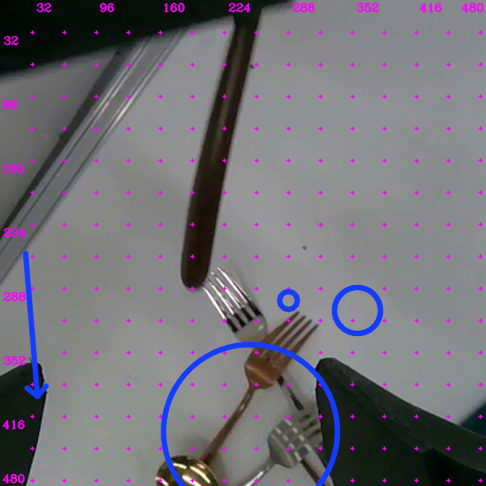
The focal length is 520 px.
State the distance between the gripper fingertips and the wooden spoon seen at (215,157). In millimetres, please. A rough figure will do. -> 60
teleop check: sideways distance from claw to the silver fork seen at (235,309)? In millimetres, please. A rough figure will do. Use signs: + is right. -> +34
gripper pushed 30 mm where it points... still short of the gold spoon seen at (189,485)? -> Yep.
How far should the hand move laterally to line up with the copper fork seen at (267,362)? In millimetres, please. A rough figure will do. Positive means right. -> +54
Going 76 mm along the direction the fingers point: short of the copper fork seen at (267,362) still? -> Yep.
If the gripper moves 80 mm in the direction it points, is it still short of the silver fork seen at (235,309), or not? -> Yep.
